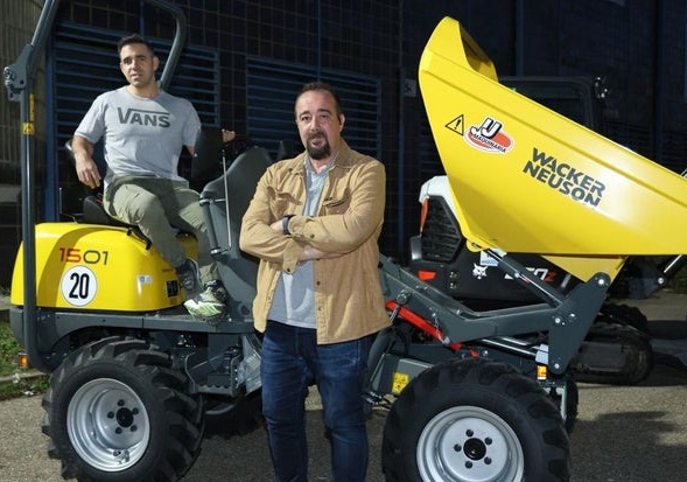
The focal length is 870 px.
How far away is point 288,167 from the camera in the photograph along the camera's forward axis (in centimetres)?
396

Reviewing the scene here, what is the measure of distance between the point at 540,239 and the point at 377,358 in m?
0.97

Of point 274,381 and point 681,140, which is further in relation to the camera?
point 681,140

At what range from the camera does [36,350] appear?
15.3 ft

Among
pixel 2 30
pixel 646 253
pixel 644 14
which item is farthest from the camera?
pixel 644 14

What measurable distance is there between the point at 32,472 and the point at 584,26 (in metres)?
16.5

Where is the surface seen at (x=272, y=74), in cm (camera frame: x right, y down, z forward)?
(-105, -245, 1286)

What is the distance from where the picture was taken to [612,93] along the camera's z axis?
19746 mm

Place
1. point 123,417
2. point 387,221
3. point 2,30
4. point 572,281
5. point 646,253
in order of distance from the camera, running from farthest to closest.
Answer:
point 387,221
point 2,30
point 572,281
point 123,417
point 646,253

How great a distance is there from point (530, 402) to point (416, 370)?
2.03 ft

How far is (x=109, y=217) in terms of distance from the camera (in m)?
4.92

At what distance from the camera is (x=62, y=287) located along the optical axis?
471 centimetres

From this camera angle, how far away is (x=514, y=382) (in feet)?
12.7

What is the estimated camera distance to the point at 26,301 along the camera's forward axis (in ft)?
14.8

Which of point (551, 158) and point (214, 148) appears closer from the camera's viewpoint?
point (551, 158)

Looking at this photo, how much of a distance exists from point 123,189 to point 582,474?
9.76 feet

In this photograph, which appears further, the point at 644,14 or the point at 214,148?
the point at 644,14

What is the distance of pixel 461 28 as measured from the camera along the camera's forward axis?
4304 mm

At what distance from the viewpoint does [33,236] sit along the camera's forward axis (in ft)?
14.7

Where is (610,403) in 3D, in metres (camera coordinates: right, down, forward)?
(1.97, 1.20, 6.45)

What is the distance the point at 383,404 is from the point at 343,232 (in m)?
1.81

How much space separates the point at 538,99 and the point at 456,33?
346 cm

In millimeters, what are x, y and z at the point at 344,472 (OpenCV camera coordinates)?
(5, 1004, 3783)
